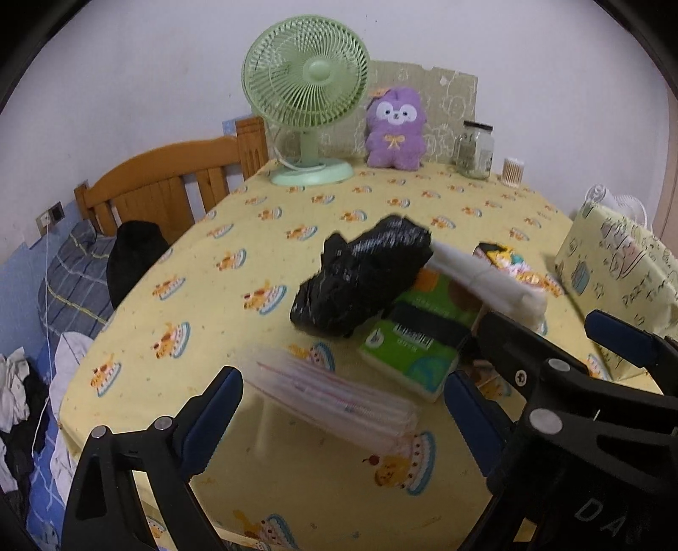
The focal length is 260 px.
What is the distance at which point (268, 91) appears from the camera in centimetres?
28.8

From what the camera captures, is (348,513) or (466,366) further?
(466,366)

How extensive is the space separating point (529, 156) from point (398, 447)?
824 millimetres

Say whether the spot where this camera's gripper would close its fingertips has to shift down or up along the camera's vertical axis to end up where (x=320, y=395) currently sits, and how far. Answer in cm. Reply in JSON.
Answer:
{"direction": "down", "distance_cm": 2.4}

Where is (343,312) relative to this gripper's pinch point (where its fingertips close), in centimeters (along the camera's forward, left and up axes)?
(2.8, -0.1, 2.5)

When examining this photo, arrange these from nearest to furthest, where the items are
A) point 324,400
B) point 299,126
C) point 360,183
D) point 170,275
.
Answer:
1. point 324,400
2. point 170,275
3. point 299,126
4. point 360,183

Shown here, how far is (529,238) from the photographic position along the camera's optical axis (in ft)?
0.96

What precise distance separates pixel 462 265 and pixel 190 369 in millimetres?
196

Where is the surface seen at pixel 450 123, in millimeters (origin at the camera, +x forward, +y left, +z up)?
(527, -283, 450)

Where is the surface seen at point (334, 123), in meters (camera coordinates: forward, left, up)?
(0.383, 0.013, 0.302)

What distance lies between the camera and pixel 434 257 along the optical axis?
16.6 cm

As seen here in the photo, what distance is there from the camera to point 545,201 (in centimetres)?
44.1

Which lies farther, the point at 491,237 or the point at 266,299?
the point at 491,237

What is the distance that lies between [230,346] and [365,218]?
0.23m

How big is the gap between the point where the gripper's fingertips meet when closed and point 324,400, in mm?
30

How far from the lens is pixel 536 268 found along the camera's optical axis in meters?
0.24

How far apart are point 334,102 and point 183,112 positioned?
0.53 metres

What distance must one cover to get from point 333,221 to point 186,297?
19.6 cm

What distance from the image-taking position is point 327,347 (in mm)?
174

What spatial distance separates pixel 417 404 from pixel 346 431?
1.74 inches

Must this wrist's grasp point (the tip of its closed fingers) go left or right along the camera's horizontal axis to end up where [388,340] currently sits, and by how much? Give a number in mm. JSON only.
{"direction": "right", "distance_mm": 27}

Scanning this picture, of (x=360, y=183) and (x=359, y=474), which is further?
(x=360, y=183)

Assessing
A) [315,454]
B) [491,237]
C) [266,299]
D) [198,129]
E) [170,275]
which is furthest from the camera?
[198,129]

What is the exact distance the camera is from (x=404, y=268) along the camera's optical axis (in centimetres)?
15.6

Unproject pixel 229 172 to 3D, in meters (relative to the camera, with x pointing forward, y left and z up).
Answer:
(0.648, 0.325, 0.359)

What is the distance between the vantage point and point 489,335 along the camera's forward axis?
92mm

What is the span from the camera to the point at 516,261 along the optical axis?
0.677ft
